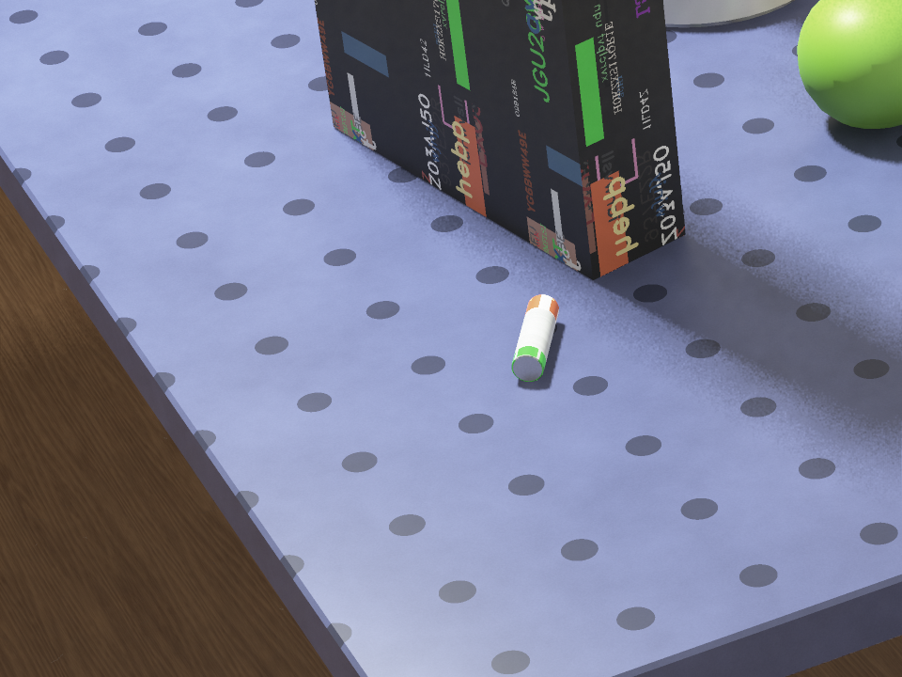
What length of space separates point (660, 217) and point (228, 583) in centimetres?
148.5

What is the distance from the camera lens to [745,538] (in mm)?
1562

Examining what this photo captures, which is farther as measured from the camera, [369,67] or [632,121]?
[369,67]

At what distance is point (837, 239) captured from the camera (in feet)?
5.744

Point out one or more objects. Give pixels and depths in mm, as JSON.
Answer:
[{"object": "battery", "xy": [535, 338], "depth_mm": 1683}]

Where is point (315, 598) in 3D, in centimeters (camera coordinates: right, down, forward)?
(-5.6, 10.6, 156.2)

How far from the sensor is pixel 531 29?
5.573 feet

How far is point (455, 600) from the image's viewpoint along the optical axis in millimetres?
1549

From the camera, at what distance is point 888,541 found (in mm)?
1549

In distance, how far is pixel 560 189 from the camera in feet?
5.691

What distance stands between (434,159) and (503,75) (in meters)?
0.098

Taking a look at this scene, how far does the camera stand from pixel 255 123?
1908mm

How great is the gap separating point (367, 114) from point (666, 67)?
0.642ft

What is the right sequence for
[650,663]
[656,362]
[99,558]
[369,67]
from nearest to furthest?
[650,663], [656,362], [369,67], [99,558]

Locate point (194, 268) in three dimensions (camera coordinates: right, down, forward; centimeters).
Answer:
(-12.0, -3.3, 179.6)

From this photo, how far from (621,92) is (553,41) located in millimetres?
44

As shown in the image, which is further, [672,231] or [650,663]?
[672,231]

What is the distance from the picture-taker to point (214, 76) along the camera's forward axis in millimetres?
1955
